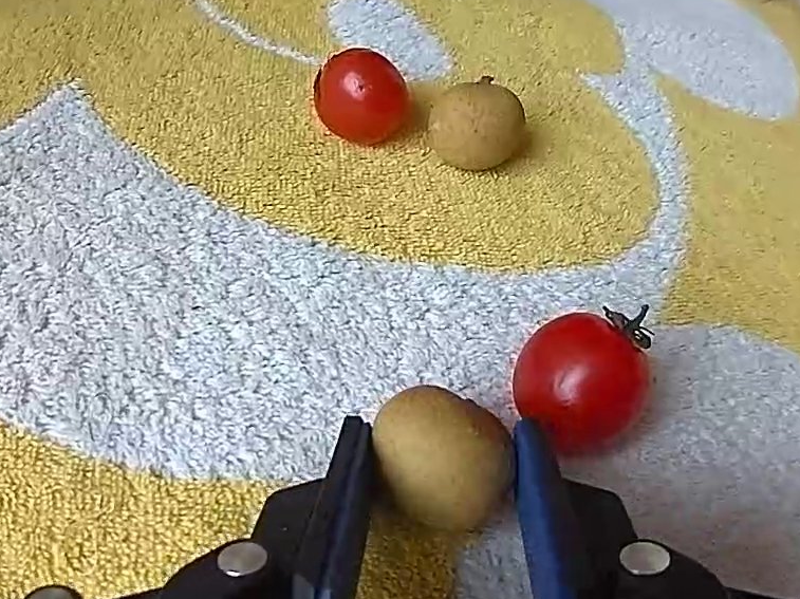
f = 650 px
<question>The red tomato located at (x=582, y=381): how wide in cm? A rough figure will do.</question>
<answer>3 centimeters.</answer>
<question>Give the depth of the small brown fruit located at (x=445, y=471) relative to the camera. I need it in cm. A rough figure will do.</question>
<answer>11 centimeters.</answer>
